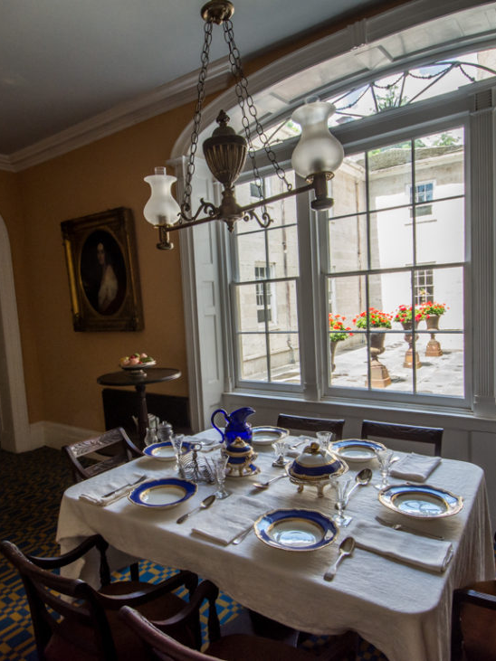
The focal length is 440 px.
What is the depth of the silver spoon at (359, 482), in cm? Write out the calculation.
Opposite edges: (346, 494), (372, 473)
Real size across the line of sight ≈ 14.2 cm
Apparent size = √((372 - 346)² + (494 - 473)²) = 33 px
Depth = focal length · real size / apparent size = 440 · 14.2 / 33 = 189.3 cm
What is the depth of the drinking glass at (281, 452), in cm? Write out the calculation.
Opposite edges: (280, 440), (280, 468)
Real size across the line of sight ≈ 13.3 cm
Apparent size = 468 - 440 = 28 px
Depth = focal length · real size / apparent size = 440 · 13.3 / 28 = 209.0 cm
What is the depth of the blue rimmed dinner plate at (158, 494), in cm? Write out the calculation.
Opposite edges: (130, 493), (195, 493)
Real size across the line of sight ≈ 27.6 cm
Apparent size = 195 - 130 = 65 px
Depth = focal length · real size / apparent size = 440 · 27.6 / 65 = 186.8 cm
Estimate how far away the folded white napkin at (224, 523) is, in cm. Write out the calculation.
Opposite edges: (191, 532), (266, 509)
Real size across the line of sight ≈ 28.7 cm
Apparent size = √((266 - 191)² + (532 - 509)²) = 78 px
Depth = focal length · real size / apparent size = 440 · 28.7 / 78 = 161.9 cm
